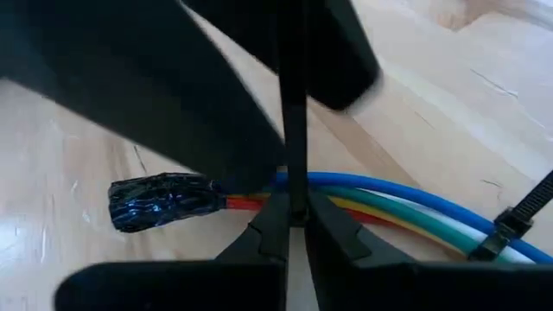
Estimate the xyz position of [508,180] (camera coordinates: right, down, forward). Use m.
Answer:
(0.084, 0.009, 0.098)

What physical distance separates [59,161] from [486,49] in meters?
0.231

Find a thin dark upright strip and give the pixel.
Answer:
[294,130]

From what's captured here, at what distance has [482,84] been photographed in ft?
0.394

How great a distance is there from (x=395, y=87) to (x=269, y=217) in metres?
0.093

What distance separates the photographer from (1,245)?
5.38 inches

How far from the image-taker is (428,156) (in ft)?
0.359

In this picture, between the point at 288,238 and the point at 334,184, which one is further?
the point at 334,184

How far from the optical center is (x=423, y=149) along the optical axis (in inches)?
4.39

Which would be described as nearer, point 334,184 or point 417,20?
point 334,184

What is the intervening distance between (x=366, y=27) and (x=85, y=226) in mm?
179

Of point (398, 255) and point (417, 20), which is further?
point (417, 20)

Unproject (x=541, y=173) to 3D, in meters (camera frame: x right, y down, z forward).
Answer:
(0.095, 0.007, 0.097)

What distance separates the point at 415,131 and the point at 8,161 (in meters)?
0.229

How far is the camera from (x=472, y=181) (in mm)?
101

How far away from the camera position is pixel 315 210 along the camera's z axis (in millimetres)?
85

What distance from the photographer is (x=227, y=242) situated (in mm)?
110

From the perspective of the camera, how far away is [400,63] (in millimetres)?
136
